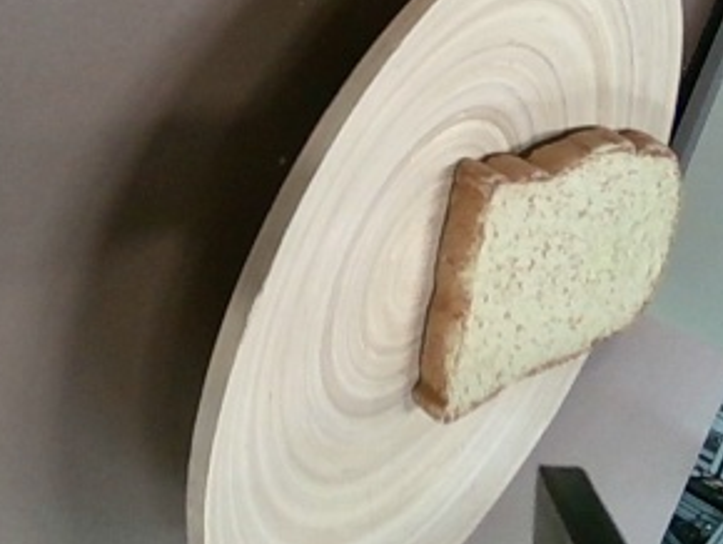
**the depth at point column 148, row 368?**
roughly 0.295 meters

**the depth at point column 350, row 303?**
roughly 0.348 meters

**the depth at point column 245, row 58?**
roughly 0.266 meters

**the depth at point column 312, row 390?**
roughly 0.345 meters

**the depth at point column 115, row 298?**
roughly 0.269 meters

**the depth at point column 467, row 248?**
roughly 0.378 meters

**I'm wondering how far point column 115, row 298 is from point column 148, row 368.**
roughly 0.034 meters

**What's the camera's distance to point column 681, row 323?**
roughly 0.619 meters

